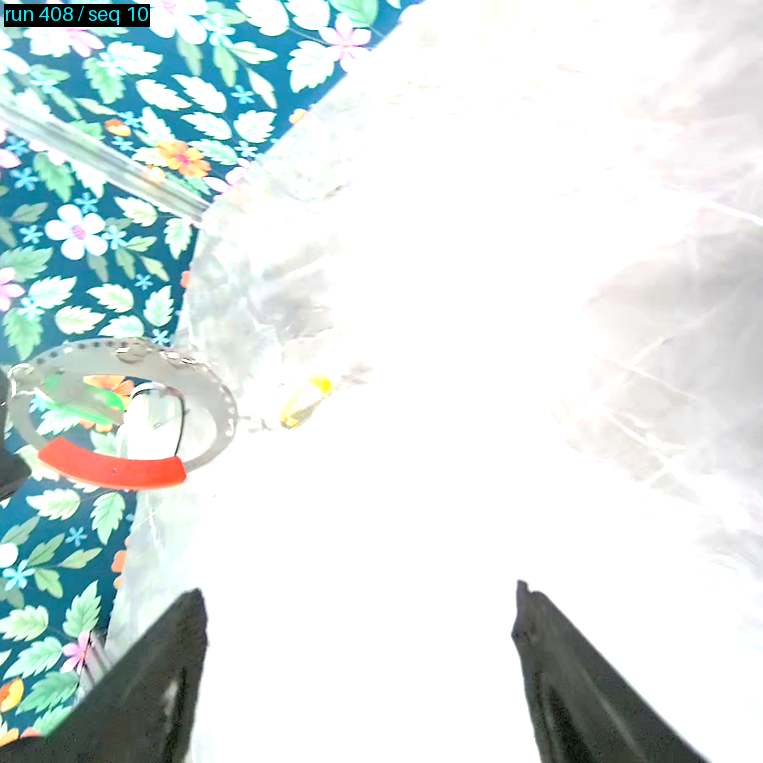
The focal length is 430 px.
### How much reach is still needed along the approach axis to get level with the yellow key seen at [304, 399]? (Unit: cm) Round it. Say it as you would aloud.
twenty-seven centimetres

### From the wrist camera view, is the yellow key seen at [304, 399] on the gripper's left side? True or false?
true

